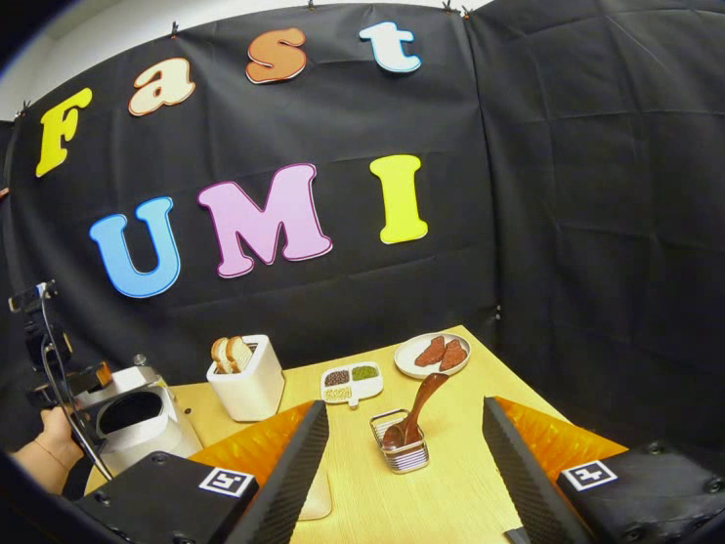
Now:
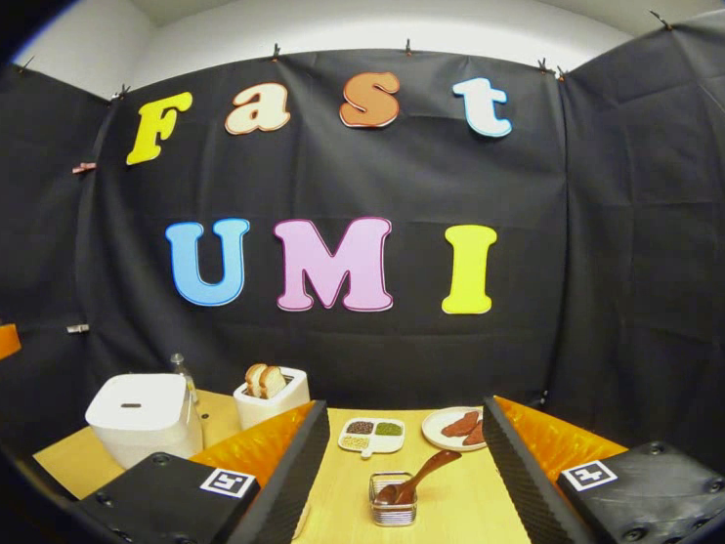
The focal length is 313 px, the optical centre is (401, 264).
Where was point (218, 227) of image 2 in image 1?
[141, 212]
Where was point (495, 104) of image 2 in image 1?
[403, 43]
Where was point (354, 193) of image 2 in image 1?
[272, 145]
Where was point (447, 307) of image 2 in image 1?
[385, 238]
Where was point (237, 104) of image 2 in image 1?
[139, 85]
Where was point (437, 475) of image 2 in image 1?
[431, 405]
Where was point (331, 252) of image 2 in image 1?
[261, 207]
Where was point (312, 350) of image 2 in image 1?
[264, 310]
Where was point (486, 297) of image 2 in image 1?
[421, 221]
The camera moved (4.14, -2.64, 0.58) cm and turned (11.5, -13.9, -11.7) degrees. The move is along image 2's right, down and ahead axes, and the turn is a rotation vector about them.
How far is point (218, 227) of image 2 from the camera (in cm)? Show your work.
Match in image 1: (141, 212)
Lens distortion: too large to triangulate
Depth by eye ≈ 89.7 cm
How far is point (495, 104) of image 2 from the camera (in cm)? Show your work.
Match in image 1: (403, 43)
Lens distortion: too large to triangulate
Depth by eye ≈ 96.2 cm
